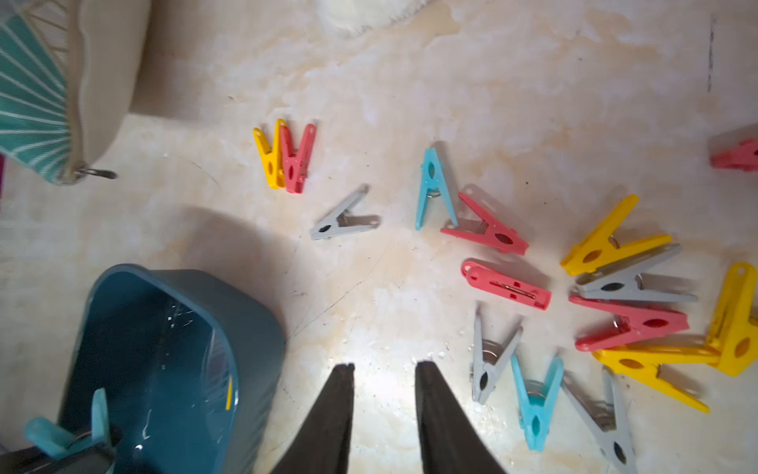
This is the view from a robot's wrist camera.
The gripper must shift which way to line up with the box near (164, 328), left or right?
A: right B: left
B
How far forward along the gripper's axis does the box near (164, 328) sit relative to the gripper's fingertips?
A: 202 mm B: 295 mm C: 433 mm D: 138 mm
D
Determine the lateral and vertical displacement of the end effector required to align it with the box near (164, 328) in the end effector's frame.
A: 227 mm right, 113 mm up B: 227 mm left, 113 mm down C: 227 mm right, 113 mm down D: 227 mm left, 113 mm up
B
